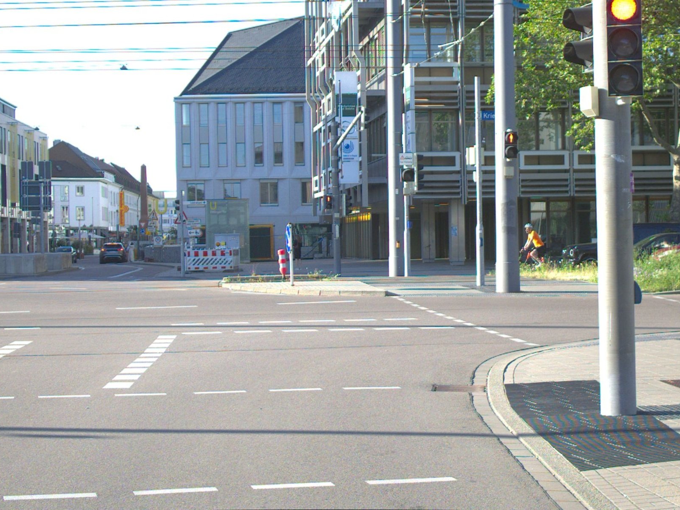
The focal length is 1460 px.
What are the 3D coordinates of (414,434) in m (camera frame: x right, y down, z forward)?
(0.54, 1.31, 10.67)

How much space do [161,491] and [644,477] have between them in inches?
113

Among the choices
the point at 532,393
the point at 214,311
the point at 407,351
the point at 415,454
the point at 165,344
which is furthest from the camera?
the point at 214,311

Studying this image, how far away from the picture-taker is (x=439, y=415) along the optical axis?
11.7m

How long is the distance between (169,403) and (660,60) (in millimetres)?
47609

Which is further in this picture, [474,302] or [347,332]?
[474,302]

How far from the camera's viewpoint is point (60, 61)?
36505mm

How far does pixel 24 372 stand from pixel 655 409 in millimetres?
6755

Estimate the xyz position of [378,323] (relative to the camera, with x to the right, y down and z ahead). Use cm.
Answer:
(60, 104, 2250)

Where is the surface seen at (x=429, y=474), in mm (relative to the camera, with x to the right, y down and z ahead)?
(549, 1333, 8901)

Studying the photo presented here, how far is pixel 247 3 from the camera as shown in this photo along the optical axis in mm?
34268

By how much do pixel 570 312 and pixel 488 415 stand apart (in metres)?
13.0

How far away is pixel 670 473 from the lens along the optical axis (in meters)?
8.89

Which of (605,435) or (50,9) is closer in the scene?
(605,435)

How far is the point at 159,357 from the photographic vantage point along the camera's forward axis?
56.3 ft

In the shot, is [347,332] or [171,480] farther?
[347,332]

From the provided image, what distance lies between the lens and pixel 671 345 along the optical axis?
59.4 feet

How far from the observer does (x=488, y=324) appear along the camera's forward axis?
866 inches

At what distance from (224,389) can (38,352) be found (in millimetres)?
4838

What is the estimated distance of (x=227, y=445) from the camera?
10126 millimetres

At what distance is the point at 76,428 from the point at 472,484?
3594mm

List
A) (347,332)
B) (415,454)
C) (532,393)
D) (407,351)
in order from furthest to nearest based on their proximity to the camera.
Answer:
(347,332) → (407,351) → (532,393) → (415,454)

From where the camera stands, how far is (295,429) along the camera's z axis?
1093cm
